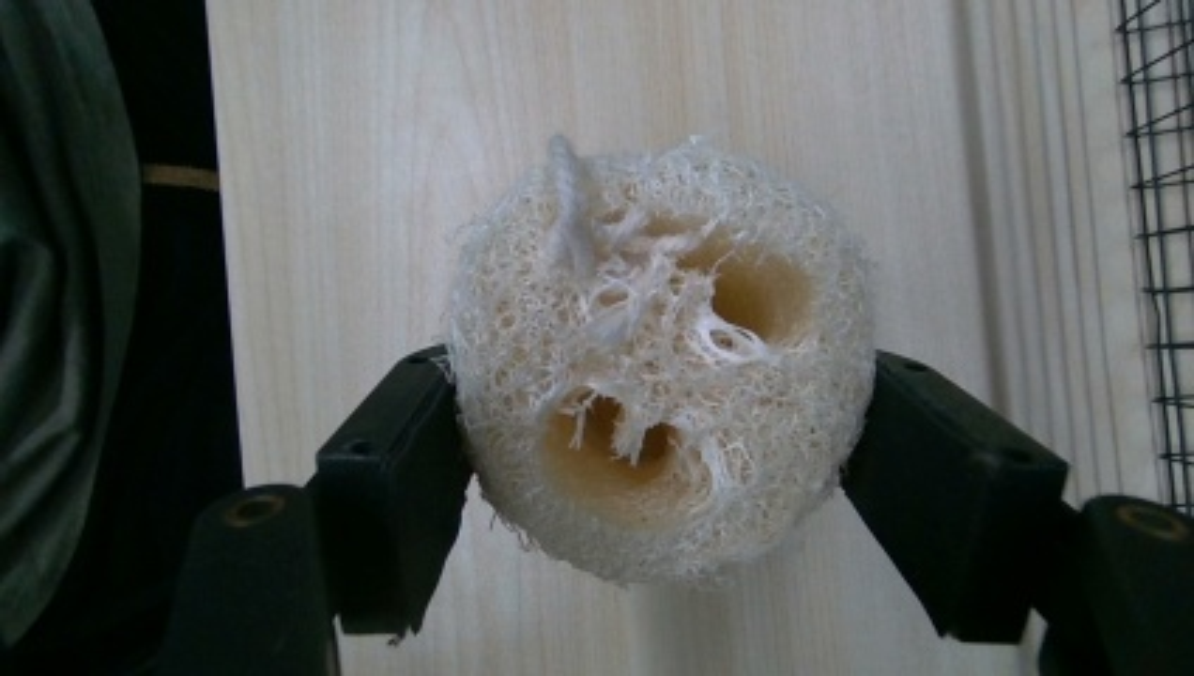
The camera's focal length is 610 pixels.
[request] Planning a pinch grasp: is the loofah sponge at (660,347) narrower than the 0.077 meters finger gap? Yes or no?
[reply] yes
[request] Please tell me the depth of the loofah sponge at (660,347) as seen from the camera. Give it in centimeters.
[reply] 6.9
